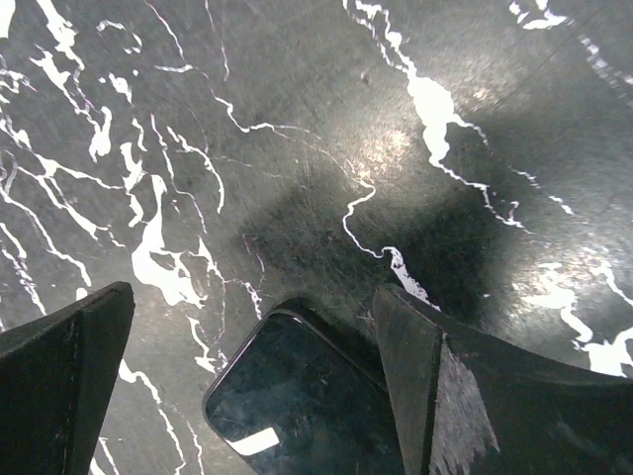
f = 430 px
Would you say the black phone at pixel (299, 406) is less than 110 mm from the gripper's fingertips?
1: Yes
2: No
1
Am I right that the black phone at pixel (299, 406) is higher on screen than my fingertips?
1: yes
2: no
2
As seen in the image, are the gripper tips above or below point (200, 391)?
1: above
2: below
1
